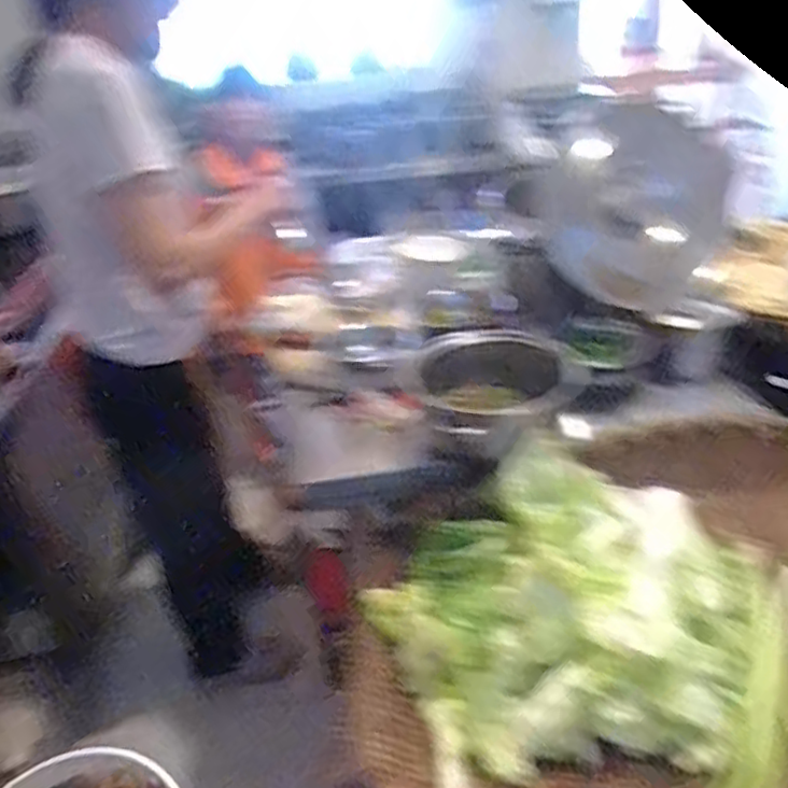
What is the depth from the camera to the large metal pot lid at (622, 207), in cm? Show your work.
Opposite edges: (693, 124), (577, 290)
Physical span across the line of sight ~ 32.8 cm
Span in pixels = sqrt((693 - 577)**2 + (290 - 124)**2) = 203 px
Focal length ~ 730 px
Distance from the camera = focal length * physical span / span in pixels = 730 * 32.8 / 203 = 118.0 cm
